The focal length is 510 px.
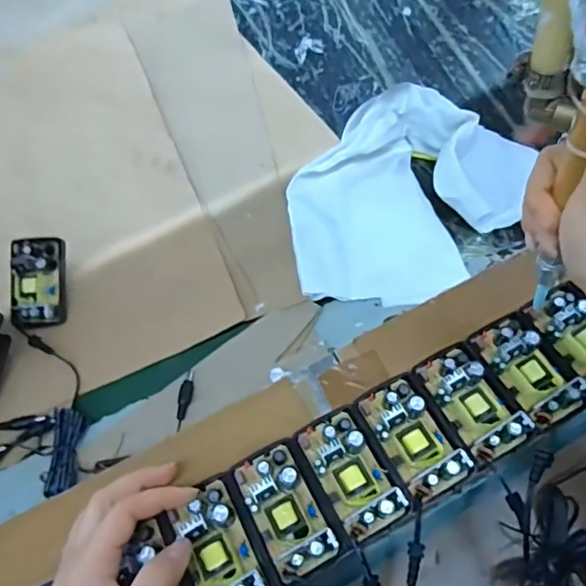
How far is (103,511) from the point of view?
0.961ft

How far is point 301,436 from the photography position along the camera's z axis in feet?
1.151

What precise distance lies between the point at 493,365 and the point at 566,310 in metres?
0.068

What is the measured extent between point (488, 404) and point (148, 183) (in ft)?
1.344

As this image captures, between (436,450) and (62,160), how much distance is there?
1.718 feet

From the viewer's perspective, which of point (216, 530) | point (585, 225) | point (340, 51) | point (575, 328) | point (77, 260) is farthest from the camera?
point (340, 51)

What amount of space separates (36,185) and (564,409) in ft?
1.880

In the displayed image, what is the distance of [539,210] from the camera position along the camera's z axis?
0.281 meters

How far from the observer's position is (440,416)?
0.346 meters

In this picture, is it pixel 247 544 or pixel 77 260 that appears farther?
pixel 77 260

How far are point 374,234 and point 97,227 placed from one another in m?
0.286

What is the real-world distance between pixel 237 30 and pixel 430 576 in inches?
24.15

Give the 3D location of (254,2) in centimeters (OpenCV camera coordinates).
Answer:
(-5.0, -38.3, 66.8)

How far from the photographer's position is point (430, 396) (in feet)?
1.161

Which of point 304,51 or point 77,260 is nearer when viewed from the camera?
point 77,260

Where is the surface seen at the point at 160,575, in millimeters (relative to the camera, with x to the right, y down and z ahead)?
(-71, 151, 271)

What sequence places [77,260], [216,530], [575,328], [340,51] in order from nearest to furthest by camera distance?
1. [216,530]
2. [575,328]
3. [77,260]
4. [340,51]

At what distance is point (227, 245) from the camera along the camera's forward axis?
0.497 m

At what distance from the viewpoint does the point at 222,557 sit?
1.012ft

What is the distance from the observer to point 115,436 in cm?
40.9

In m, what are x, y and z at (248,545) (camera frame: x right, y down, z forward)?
(-0.028, 0.161, 0.323)

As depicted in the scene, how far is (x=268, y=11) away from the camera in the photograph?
2.161ft
